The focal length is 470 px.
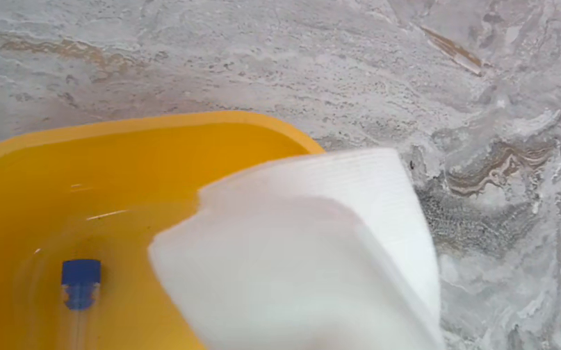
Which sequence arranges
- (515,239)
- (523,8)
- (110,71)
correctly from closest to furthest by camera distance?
1. (515,239)
2. (110,71)
3. (523,8)

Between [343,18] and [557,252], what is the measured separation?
0.20 meters

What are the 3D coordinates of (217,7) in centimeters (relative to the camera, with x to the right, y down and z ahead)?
(-3.5, -9.6, 30.1)

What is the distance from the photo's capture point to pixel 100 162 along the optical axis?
0.720ft

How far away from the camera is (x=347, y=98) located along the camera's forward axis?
28.6 centimetres

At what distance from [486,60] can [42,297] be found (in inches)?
11.16

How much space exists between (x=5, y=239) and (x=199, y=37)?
14.0cm

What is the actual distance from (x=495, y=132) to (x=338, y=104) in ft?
0.34

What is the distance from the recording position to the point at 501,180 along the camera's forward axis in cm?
27.5

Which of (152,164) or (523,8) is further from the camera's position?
(523,8)

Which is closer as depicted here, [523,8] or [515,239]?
[515,239]

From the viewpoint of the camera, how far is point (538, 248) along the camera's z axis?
0.26 m

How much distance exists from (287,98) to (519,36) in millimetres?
173

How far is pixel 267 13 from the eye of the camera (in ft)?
0.99

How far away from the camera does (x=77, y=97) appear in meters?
0.28

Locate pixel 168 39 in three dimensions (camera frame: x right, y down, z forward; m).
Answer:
(-0.061, -0.074, 0.293)

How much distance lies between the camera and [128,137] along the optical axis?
0.21 meters

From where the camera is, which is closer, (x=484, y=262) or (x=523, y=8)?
(x=484, y=262)

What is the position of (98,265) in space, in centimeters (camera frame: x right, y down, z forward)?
(-8.2, 4.0, 24.2)

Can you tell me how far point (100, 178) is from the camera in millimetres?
231

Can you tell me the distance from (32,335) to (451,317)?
0.20m

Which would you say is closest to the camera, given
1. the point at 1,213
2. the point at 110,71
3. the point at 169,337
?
the point at 1,213

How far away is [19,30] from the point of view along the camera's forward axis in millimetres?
290
